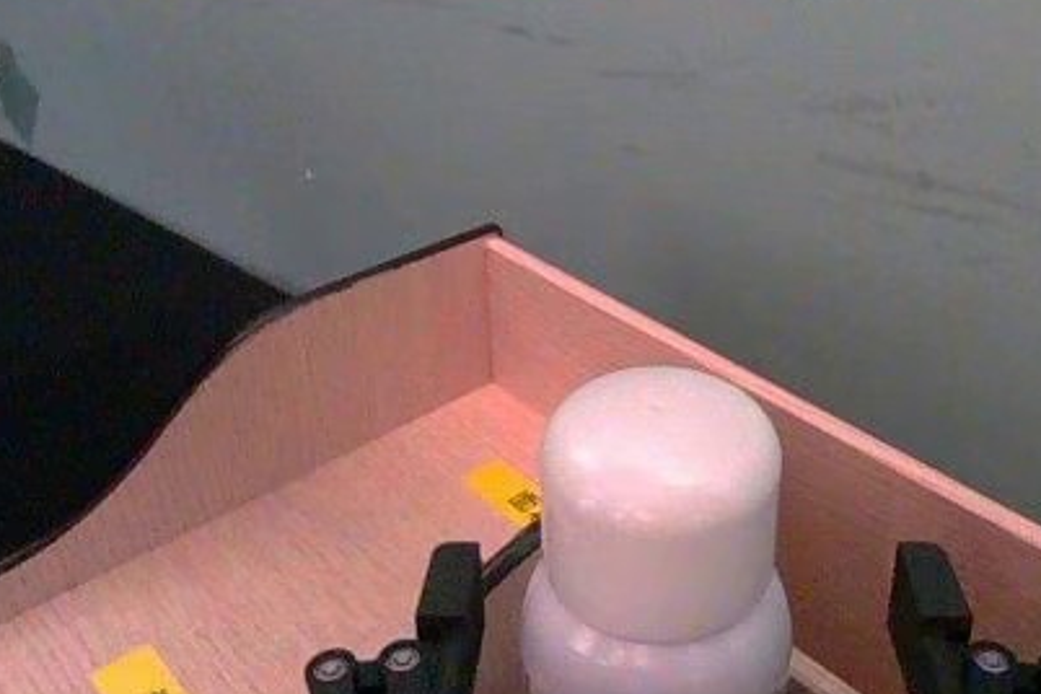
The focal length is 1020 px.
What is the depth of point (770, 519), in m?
0.147
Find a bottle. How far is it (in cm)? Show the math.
Position in the image: (656, 620)
Endpoints: (529, 589), (774, 576)
Size in pixels = √((774 - 529)² + (589 - 576)²) = 245 px
Real size ≈ 3.7 cm
Distance from the camera = focal length · real size / size in pixels = 1020 · 3.7 / 245 = 15.4 cm
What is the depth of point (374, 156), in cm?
46.8
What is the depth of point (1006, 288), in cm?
29.5
